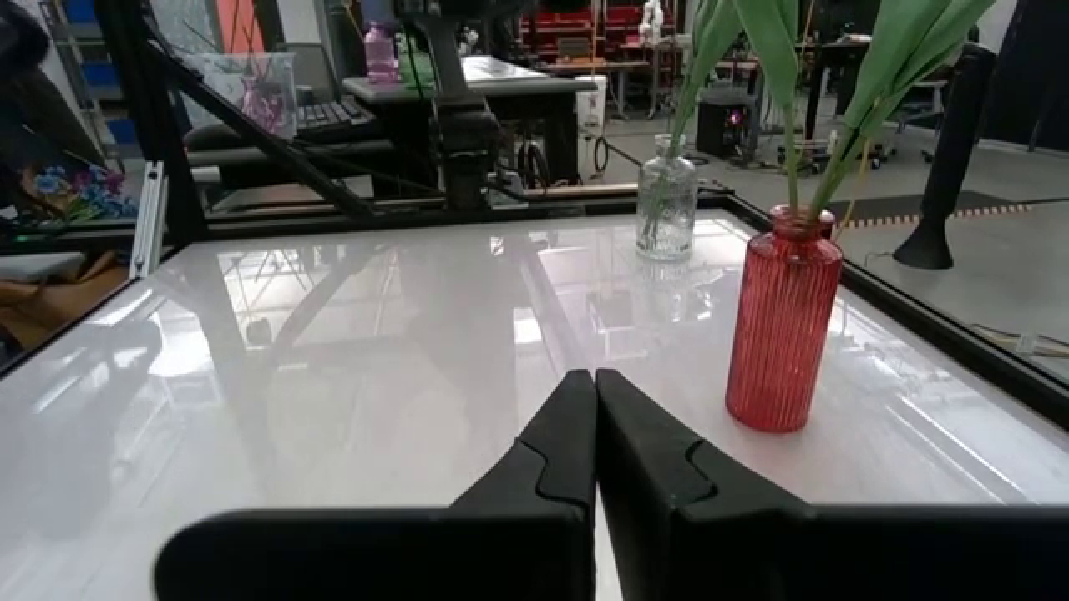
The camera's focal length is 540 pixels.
Prompt: what depth is the green leaf at x=780, y=80 at
Report lengths in centimetres. A rough figure will do. Write numbers in words.
Response: Twenty-six centimetres.

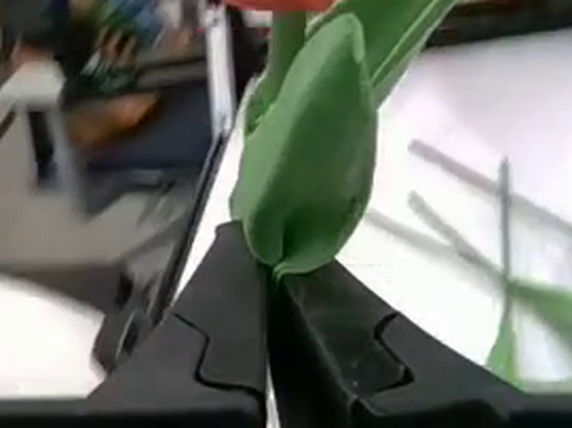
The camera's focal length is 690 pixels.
Prompt: what depth is the green leaf at x=307, y=165 at
Report lengths in centimetres. A rough figure will do. Write numbers in words.
Response: Nine centimetres.

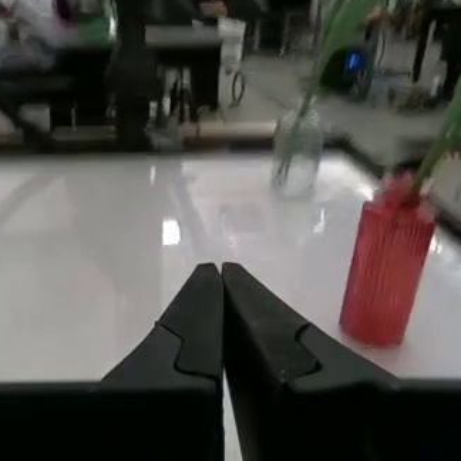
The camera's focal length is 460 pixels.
Prompt: what depth is the small red ribbed vase at x=394, y=234 at
Report lengths in centimetres. A rough figure will do. Write numbers in words.
Response: Thirty-three centimetres.

